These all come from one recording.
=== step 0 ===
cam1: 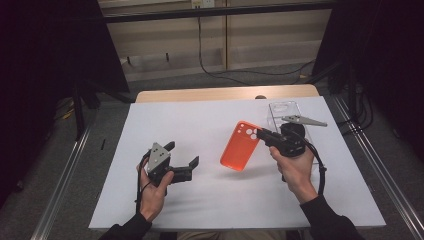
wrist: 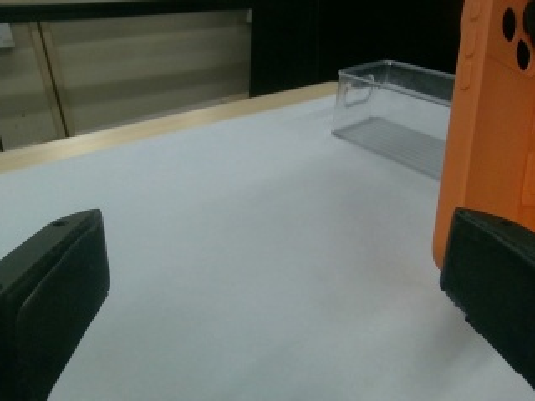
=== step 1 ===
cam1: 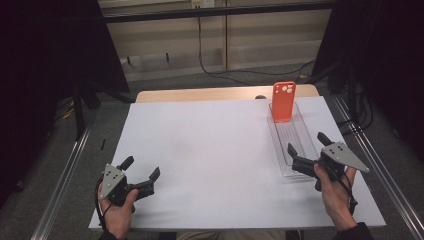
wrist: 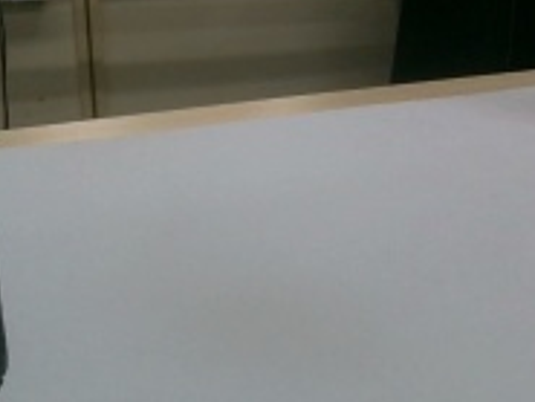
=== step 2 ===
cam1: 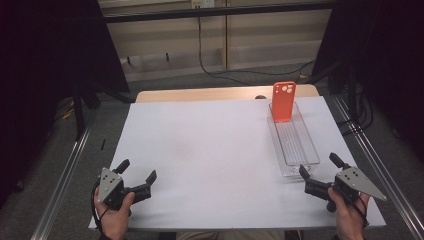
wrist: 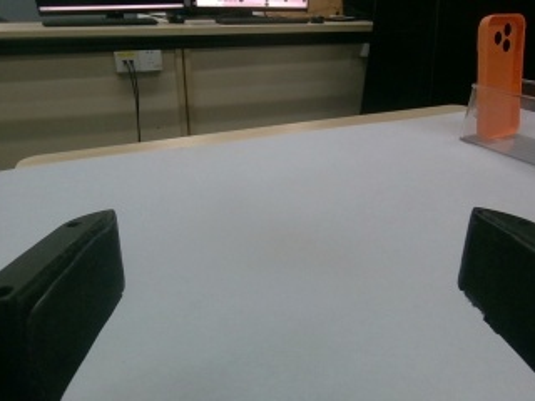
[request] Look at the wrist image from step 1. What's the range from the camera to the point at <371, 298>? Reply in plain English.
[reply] 29 cm, roughly.
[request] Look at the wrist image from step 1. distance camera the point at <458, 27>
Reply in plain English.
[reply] 151 cm from the camera.
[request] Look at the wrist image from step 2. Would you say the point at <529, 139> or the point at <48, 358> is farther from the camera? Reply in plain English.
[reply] The point at <529, 139> is more distant.
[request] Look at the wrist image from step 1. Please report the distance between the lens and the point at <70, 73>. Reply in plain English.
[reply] It's roughly 151 cm from the lens.
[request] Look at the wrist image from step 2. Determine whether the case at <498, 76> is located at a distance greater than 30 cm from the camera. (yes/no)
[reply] Yes.
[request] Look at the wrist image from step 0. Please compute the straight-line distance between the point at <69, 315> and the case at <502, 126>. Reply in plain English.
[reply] I get 21 cm.
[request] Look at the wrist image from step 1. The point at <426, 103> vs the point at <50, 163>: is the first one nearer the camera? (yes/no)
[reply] No.
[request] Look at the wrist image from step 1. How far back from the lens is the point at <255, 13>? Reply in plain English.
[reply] The depth is 170 cm.
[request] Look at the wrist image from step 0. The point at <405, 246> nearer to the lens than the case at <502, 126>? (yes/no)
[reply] No.
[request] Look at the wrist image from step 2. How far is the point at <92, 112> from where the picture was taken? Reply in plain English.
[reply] Close to 137 cm.
